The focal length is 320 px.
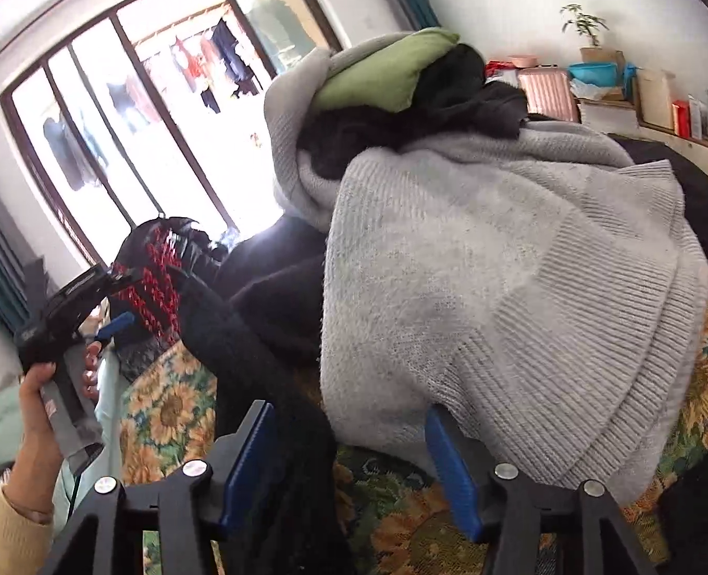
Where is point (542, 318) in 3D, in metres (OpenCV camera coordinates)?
(0.068, 0.010, 0.102)

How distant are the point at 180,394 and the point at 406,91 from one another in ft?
1.079

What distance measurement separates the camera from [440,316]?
0.116 m

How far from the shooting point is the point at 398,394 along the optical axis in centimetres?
11.6

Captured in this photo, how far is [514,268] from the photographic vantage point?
0.393 ft

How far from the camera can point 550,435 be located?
8.0 centimetres

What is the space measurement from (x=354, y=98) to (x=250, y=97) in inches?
95.04

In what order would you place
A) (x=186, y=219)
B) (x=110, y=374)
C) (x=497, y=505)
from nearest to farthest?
(x=497, y=505), (x=110, y=374), (x=186, y=219)

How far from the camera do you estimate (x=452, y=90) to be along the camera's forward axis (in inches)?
8.31

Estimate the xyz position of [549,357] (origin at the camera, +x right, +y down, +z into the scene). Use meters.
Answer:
(0.067, 0.022, 0.092)

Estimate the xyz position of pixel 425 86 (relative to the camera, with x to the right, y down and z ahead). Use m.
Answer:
(0.057, -0.161, 0.215)

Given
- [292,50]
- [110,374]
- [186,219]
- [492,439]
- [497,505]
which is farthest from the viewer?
[292,50]

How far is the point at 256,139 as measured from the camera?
7.230 feet

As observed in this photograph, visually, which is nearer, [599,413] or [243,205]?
[599,413]

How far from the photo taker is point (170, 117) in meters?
1.592

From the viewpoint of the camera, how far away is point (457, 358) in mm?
107

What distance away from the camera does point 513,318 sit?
105 mm

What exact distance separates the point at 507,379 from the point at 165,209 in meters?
2.215

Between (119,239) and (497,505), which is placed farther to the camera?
(119,239)

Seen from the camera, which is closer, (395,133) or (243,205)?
(395,133)

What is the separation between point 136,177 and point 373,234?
2166mm

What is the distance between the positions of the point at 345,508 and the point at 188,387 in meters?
0.204
